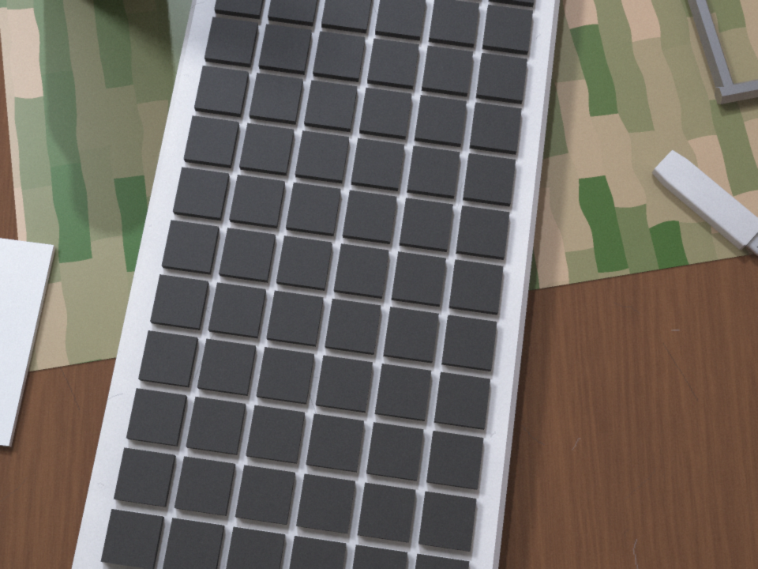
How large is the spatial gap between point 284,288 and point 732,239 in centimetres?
15.5

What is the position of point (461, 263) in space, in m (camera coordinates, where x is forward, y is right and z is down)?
(0.363, 0.027, -0.007)

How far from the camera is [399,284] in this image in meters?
0.361

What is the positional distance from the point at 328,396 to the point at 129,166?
0.368ft

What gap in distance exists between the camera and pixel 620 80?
0.400 metres

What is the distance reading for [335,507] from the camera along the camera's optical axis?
34.1cm

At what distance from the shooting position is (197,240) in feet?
1.194

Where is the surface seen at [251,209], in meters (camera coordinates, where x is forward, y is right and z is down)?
(0.367, -0.042, -0.025)

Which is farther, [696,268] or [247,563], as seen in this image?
[696,268]

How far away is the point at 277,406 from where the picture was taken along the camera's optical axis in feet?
1.155

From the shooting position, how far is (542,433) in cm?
36.5

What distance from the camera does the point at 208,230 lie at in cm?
36.5

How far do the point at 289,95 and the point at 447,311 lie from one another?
9.3 centimetres

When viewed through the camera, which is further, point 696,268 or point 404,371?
point 696,268

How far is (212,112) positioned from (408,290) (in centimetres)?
9.2

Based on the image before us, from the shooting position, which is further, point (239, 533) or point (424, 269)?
point (424, 269)

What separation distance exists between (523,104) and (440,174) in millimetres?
40

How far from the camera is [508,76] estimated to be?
1.252 feet

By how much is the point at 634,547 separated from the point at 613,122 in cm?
14.8

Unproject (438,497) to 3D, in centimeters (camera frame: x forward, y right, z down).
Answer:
(34.2, 1.8, 6.6)

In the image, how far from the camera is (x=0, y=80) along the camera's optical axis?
0.398 meters
